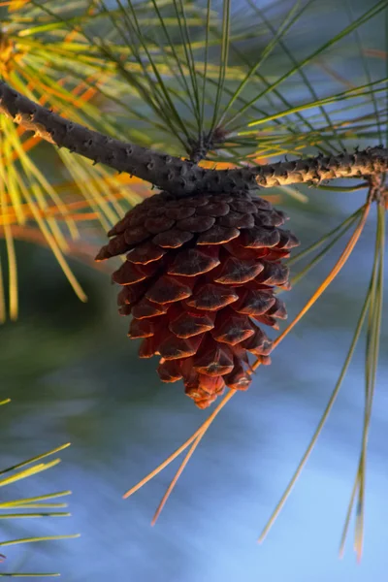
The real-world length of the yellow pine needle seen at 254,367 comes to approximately 143 mm.
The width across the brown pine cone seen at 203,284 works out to 66 mm.
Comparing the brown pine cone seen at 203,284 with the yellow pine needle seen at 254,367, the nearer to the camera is the brown pine cone.
